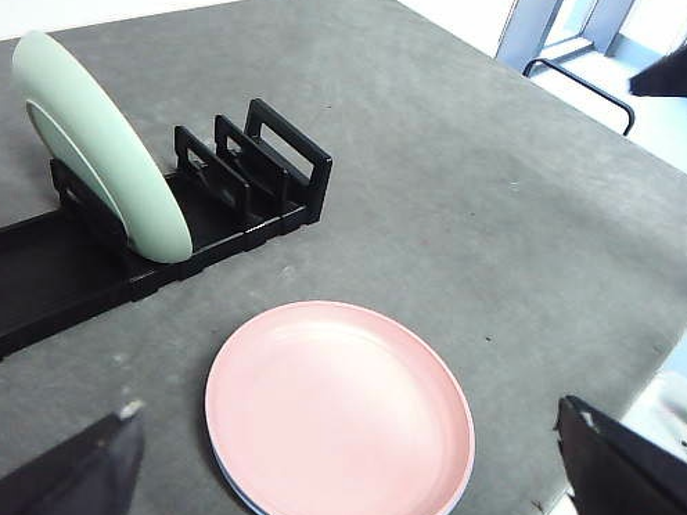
(1) What's the depth to the rack at (25, 269) (cm)? Format: JSON
Solution: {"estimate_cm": 52.6}
(2) Not the pixel distance, the real one: how far is the rack at (25, 269) from pixel (50, 68) (cm)? Format: JSON
Solution: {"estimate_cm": 19.1}
(3) What is the direct line distance between pixel (528, 116) and pixel (531, 195) (cm)? Format: JSON
Solution: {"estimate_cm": 20.9}
(4) Under 80 centimeters from the camera, pixel (148, 431)? Format: JSON
Solution: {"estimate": true}
(5) What is the depth value of pixel (46, 212) (cm)? Format: JSON
Solution: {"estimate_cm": 58.6}
